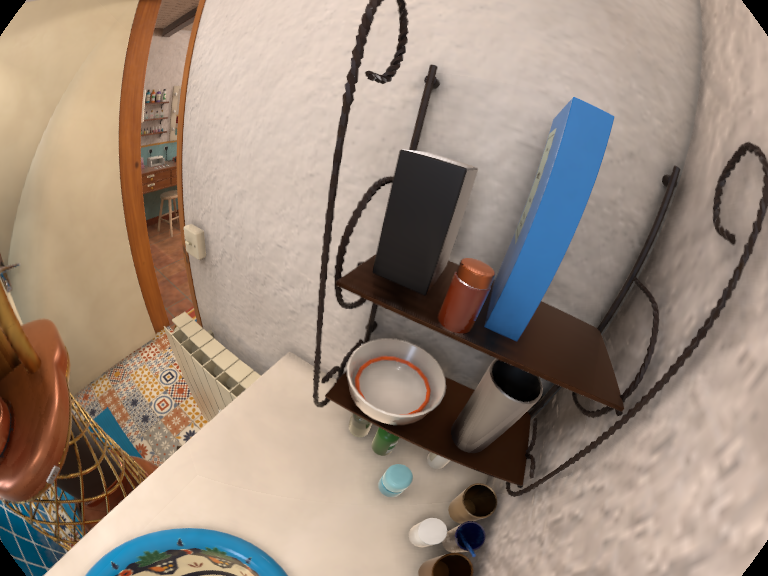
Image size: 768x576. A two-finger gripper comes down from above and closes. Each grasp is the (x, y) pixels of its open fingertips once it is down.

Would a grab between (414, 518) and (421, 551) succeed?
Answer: Yes

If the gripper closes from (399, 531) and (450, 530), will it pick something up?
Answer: No

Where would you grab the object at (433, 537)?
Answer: [[418, 516], [433, 550]]

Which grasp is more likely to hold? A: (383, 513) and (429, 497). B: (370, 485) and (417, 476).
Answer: B

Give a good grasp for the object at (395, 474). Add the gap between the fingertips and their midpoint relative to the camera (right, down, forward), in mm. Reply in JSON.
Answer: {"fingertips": [[379, 469], [410, 492]], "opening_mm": 66, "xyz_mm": [18, 321, 382]}

